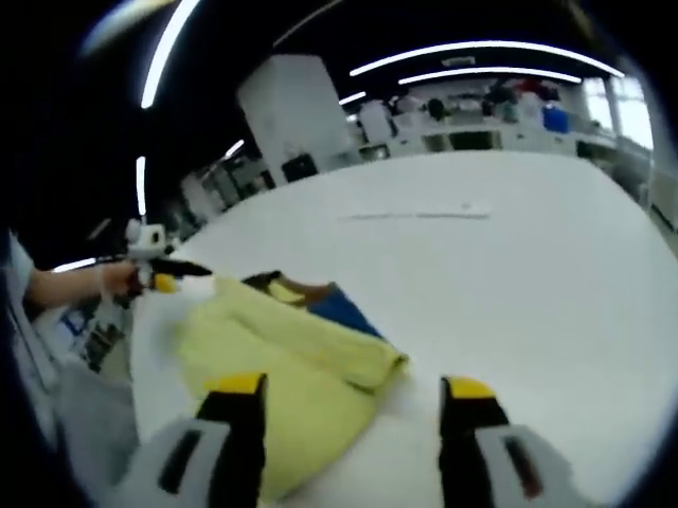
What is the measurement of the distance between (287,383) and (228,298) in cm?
22.7

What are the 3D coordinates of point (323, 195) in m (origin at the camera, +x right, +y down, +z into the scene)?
(-0.086, -0.262, 0.703)

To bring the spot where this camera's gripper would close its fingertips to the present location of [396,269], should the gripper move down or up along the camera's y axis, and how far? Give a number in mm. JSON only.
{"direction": "up", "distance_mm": 61}

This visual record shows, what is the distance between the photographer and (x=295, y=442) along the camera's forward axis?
0.404 feet

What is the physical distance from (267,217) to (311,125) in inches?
97.26

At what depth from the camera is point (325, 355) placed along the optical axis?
17.7 cm

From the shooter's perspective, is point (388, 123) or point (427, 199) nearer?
point (427, 199)

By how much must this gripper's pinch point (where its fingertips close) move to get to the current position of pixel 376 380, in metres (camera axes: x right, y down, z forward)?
(0.007, 0.017, 0.011)

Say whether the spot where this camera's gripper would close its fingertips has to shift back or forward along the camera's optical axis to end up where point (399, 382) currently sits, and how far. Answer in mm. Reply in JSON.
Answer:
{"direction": "forward", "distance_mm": 23}

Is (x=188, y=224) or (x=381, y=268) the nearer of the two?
(x=381, y=268)

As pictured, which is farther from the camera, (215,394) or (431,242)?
(431,242)

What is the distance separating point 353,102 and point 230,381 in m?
5.476

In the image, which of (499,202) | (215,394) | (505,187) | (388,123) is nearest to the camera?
(215,394)

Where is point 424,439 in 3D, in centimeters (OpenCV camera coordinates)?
(4.9, 10.8, 10.9)

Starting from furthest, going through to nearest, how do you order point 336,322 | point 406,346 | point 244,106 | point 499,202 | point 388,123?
point 244,106
point 388,123
point 499,202
point 336,322
point 406,346

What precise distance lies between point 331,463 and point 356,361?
0.266 feet

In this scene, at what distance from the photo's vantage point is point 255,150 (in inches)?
110.07

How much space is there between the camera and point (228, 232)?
32.88 inches

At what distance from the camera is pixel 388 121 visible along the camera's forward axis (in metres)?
1.912

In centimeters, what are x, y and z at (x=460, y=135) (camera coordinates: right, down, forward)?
(146.2, -182.9, 225.4)

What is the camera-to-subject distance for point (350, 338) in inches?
6.83

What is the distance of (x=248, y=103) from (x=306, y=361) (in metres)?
3.596

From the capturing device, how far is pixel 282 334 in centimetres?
22.1

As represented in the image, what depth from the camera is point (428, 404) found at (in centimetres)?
12.9

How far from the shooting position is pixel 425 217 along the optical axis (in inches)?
13.70

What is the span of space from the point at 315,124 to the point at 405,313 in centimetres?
310.5

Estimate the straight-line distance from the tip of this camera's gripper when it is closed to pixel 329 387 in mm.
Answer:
50
